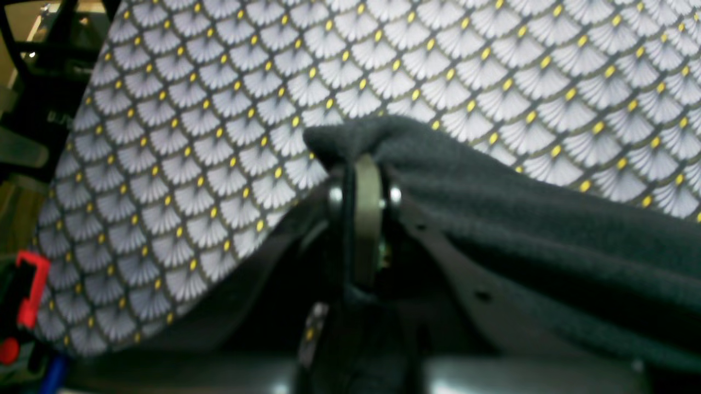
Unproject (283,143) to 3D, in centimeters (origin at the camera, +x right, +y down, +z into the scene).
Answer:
(-5.3, -4.1, 21.6)

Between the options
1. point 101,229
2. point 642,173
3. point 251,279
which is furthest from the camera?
point 101,229

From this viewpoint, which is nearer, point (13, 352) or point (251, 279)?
point (251, 279)

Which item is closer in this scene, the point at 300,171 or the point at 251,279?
the point at 251,279

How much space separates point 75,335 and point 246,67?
0.784 ft

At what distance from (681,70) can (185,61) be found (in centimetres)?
35.4

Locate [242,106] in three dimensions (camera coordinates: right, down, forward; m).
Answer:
(-0.087, -0.071, 0.227)

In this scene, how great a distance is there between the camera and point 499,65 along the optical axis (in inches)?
8.01

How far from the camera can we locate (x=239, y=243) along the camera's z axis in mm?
209

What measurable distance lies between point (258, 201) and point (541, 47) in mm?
223

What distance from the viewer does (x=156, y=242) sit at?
0.716 feet

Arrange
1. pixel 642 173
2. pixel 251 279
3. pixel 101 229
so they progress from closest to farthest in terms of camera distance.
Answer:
pixel 251 279, pixel 642 173, pixel 101 229

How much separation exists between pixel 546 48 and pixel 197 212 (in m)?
0.27

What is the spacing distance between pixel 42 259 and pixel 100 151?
0.09 metres

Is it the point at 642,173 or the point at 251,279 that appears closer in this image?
the point at 251,279

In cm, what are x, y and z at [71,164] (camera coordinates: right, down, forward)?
(-23.4, -2.9, 24.1)

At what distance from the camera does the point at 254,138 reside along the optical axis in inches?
8.70

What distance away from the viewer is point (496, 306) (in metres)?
0.06

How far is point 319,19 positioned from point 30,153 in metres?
0.97

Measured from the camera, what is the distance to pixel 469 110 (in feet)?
0.66

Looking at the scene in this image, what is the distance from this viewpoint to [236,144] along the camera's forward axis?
0.22 m

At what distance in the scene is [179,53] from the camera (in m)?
0.24

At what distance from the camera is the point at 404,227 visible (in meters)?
0.09
